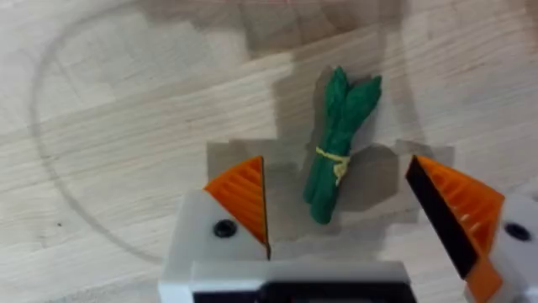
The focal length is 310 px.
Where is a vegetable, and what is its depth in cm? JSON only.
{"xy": [340, 143], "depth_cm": 19.8}
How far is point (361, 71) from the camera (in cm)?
20.3
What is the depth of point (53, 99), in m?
0.21
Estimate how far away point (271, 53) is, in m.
0.20
